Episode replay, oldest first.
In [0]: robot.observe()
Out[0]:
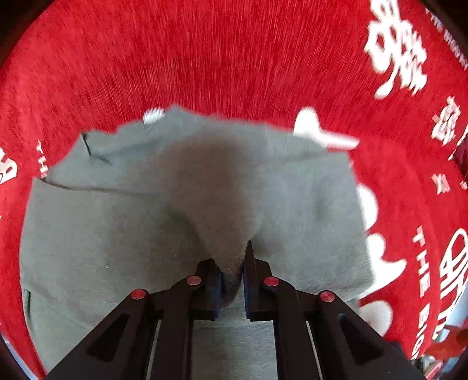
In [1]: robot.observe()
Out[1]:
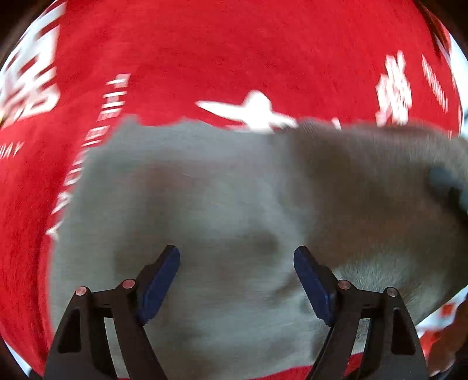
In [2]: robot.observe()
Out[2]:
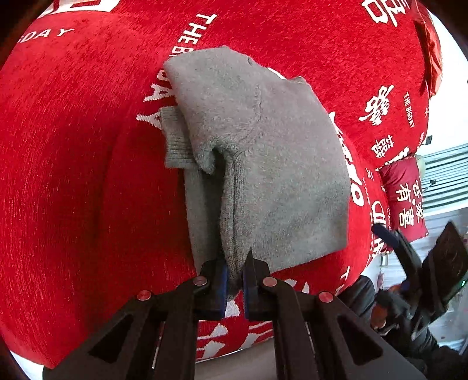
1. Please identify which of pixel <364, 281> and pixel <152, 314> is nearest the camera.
Checking pixel <364, 281> against pixel <152, 314>, the one with less depth is pixel <152, 314>.
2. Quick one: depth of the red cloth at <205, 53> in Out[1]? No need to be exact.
The depth of the red cloth at <205, 53> in Out[1] is 8 inches.
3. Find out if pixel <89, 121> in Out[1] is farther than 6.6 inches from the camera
Yep
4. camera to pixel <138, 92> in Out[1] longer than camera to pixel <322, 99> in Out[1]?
Nope
